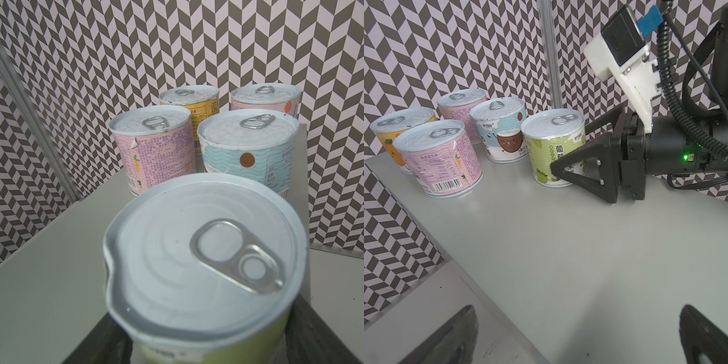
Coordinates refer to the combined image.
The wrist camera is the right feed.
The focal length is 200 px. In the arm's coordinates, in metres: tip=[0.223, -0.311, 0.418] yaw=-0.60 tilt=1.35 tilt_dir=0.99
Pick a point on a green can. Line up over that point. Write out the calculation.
Green can: at (538, 151)
Where the gripper would land: (581, 356)
Error right in the image ≈ -0.038 m
Error up in the image ≈ 0.168 m
Image right, in the arm's axes = (cos(yaw), sin(yaw)) = (cos(-0.60), sin(-0.60)) = (0.825, -0.565)
Image up, in the arm's axes = (-sin(yaw), cos(yaw)) = (0.565, 0.825)
Move = error right × image right + error up × image up = -0.038 × (0.825, -0.565) + 0.168 × (0.565, 0.825) = (0.064, 0.160) m
Target = tip + move = (0.223, -0.311) + (0.064, 0.160) = (0.287, -0.151) m
Distance to move = √(0.064² + 0.160²) = 0.172 m
Lined up to begin with (within 0.02 m)? 0.172 ≥ 0.02, so no
